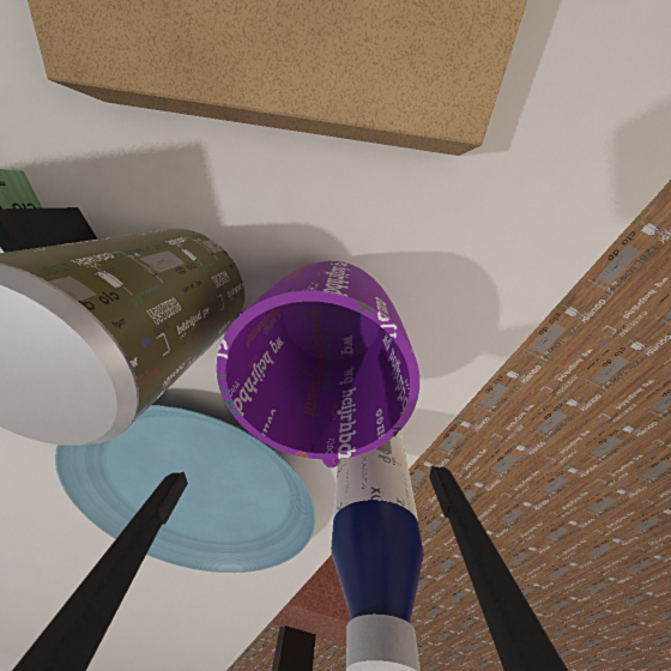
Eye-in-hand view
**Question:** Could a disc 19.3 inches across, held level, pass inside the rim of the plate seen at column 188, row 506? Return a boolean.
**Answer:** false

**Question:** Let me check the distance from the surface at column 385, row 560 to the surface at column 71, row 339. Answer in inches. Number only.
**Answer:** 6.1

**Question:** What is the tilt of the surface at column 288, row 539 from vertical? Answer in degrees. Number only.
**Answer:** 57

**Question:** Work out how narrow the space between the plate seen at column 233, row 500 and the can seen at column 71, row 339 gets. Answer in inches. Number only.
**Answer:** 2.2

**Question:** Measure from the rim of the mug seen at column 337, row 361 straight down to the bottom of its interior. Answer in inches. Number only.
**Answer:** 3.2

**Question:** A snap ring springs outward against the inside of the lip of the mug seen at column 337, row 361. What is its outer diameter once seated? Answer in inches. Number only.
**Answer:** 3.1

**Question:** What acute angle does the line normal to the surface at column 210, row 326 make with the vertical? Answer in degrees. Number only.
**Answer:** 90

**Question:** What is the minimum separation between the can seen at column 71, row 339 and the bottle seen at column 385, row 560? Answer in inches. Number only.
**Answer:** 4.4

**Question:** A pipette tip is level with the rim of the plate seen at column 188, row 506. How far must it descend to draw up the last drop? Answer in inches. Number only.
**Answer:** 0.8

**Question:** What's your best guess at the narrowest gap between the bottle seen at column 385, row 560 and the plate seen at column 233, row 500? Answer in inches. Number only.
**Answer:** 1.8

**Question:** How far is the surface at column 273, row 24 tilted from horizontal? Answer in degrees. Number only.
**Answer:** 0

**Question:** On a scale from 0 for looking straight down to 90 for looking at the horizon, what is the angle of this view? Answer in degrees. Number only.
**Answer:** 27

